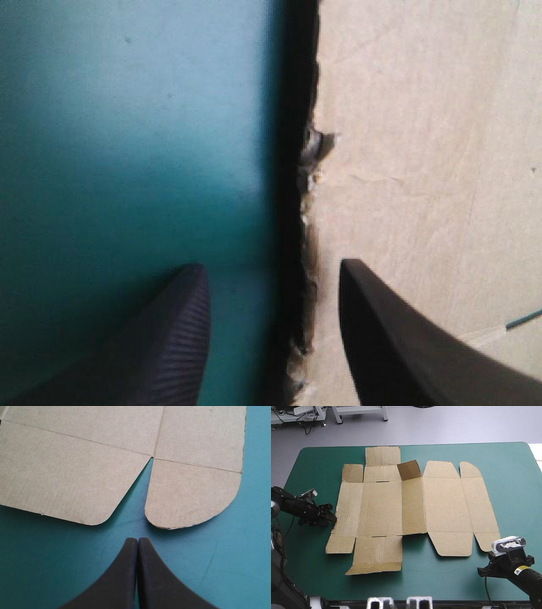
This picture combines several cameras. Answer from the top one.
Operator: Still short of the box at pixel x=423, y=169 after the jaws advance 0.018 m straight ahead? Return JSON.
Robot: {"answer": true}
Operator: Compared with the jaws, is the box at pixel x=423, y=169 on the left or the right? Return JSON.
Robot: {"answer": "right"}
